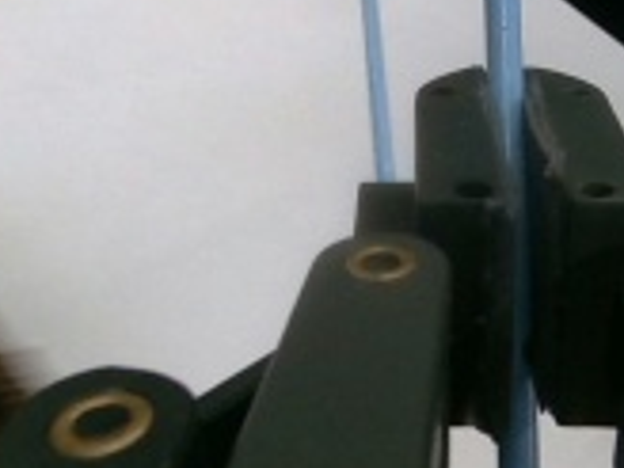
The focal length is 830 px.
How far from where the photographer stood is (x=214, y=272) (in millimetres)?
385

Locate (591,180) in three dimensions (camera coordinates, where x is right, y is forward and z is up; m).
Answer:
(0.030, 0.086, 0.006)

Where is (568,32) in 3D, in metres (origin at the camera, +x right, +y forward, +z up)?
(0.196, 0.605, 0.154)

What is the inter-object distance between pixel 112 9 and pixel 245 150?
126mm

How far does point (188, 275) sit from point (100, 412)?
0.31 meters

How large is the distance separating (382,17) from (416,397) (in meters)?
0.52

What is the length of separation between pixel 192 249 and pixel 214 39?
16.2 cm

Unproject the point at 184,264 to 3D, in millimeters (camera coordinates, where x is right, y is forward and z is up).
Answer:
(-55, 384, -13)

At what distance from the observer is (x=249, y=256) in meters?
0.40

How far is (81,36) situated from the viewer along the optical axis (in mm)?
471

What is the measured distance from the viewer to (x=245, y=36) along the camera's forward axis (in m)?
0.51

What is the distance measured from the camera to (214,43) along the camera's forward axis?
0.49 meters

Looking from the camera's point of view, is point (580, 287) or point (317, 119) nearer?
point (580, 287)

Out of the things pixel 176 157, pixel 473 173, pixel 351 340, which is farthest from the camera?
pixel 176 157

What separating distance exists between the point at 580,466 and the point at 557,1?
407mm

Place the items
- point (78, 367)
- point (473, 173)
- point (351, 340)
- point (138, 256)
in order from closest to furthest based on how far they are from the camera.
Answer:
point (351, 340) < point (473, 173) < point (78, 367) < point (138, 256)

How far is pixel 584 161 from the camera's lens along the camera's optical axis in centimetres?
9.0

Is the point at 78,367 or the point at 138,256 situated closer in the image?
the point at 78,367

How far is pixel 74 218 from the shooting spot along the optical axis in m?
0.39

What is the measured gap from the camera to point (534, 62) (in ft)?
1.85

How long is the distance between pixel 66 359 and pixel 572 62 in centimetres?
40.9

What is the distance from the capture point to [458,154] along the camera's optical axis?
98mm

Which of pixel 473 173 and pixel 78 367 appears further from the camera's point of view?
pixel 78 367
